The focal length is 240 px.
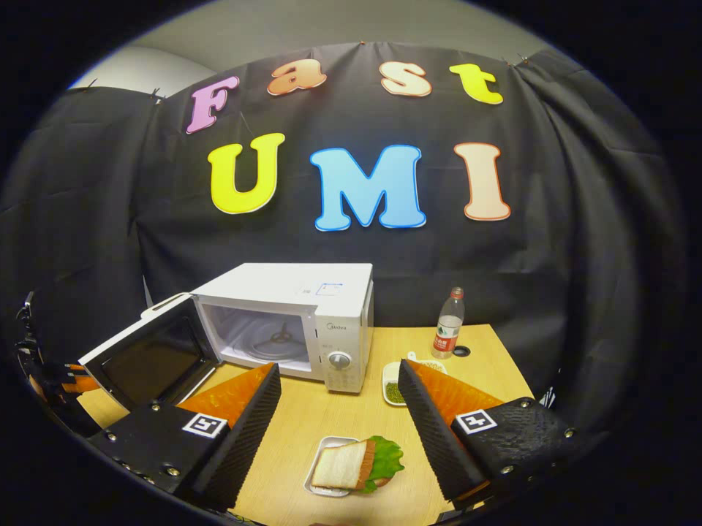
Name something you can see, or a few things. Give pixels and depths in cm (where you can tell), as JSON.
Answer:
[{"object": "microwave", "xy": [306, 321], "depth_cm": 43.0}, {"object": "plastic bottle", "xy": [449, 332], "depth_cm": 52.8}, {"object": "small white tray", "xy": [323, 446]}]

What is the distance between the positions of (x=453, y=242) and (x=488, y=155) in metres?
0.369

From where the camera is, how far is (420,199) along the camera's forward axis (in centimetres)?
67.4

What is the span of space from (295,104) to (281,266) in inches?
25.42

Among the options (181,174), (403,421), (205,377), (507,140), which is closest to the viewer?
(403,421)

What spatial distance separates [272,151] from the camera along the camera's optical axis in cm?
66.0

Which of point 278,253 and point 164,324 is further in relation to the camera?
point 278,253

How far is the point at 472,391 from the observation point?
0.094m

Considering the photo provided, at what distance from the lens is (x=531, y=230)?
62.9 cm

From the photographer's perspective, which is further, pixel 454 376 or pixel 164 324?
pixel 454 376

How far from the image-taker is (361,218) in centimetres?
70.5

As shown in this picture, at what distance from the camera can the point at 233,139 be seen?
65.6cm

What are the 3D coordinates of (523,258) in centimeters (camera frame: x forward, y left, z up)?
(65.7, -60.4, 2.3)

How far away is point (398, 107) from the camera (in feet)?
1.986

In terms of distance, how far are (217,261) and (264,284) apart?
1.239 ft

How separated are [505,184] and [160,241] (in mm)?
1349

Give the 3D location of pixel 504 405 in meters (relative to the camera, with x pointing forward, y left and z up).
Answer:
(0.067, -0.069, -0.069)

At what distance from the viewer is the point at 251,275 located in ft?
1.960
